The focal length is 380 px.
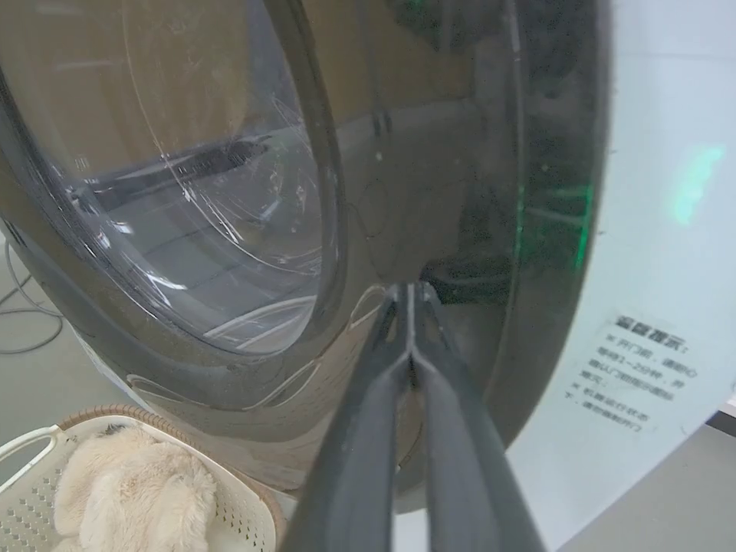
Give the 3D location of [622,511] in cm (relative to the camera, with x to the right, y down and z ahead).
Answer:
(38.6, 36.0, 52.7)

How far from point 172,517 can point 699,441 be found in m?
0.839

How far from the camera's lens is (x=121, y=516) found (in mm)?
345

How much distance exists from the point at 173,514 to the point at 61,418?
1.220ft

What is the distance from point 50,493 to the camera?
387mm

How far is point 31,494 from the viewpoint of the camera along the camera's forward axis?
39.0 cm

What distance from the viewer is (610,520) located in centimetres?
51.7

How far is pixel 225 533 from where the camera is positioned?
38.2 centimetres

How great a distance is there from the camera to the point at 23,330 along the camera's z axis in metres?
0.710

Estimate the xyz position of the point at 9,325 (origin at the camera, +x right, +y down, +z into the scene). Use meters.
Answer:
(-0.644, 0.089, 0.713)

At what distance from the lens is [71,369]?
65.4 centimetres

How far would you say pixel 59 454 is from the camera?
413 millimetres

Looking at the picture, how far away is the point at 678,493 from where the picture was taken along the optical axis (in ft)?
1.822

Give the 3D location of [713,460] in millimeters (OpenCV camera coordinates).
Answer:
(622, 335, 603)

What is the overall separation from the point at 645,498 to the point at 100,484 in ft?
2.397
